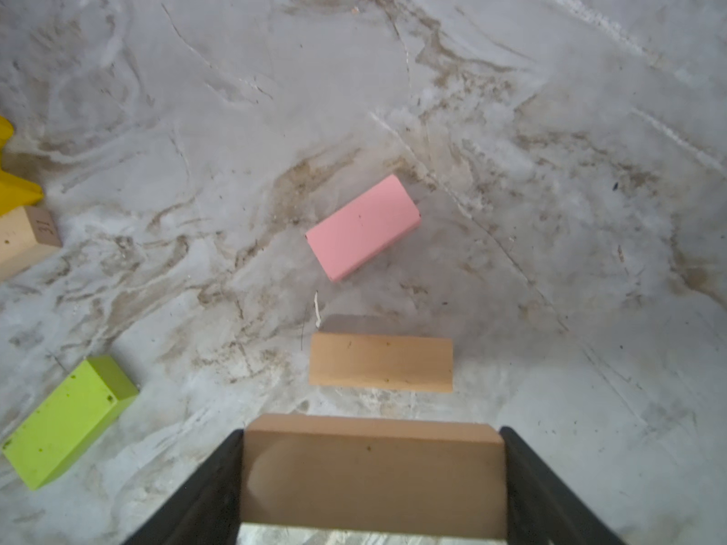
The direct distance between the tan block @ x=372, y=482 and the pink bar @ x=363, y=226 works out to 11 cm.
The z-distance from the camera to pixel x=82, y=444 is 17 cm.
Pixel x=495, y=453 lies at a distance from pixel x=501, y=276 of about 11 cm.
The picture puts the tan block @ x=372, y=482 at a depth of 9 cm.
